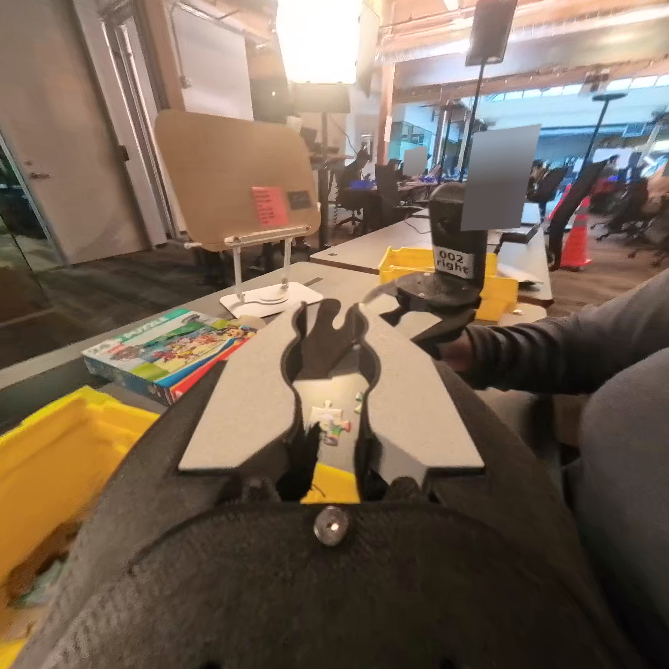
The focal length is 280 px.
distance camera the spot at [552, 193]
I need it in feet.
Its depth is about 11.8 ft.

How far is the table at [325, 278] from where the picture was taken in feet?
2.8 ft or so.

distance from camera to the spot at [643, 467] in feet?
About 0.7 ft.

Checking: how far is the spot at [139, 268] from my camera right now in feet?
The camera is 10.1 ft from the spot at [139, 268].

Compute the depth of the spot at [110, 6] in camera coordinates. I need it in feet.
Its depth is about 9.6 ft.

